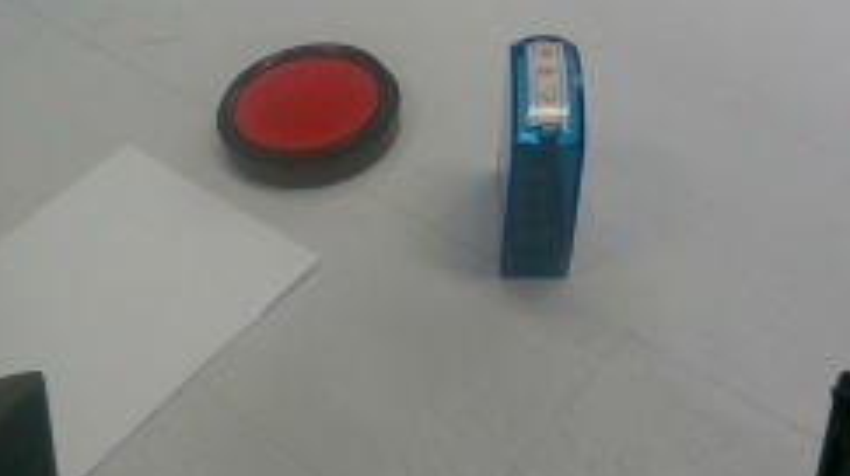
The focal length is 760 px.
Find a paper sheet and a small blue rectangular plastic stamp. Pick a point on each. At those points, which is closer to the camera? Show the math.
Paper sheet: at (113, 292), depth: about 25.7 cm
Small blue rectangular plastic stamp: at (540, 159), depth: about 20.2 cm
Depths: 20.2 < 25.7
Closer: small blue rectangular plastic stamp
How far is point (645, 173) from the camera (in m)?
0.260
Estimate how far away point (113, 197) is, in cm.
28.4
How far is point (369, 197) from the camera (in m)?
0.268
